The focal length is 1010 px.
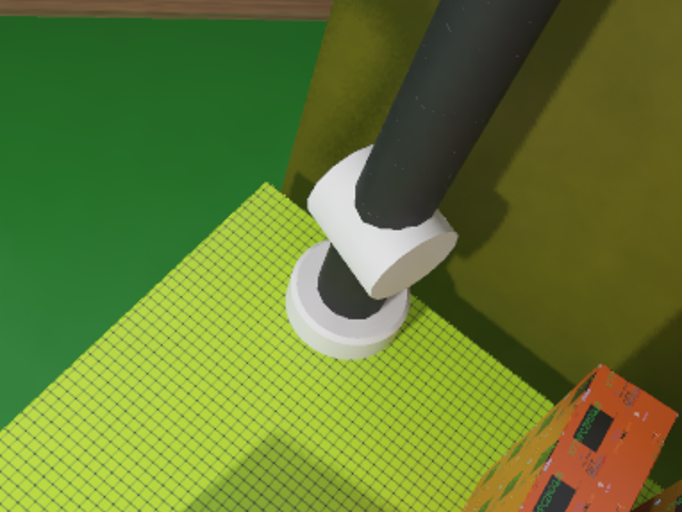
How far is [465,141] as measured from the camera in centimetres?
61.5

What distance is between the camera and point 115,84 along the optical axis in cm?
169.4

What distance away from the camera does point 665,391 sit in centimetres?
82.4

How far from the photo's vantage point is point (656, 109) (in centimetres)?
65.8

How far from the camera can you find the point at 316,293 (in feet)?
2.63
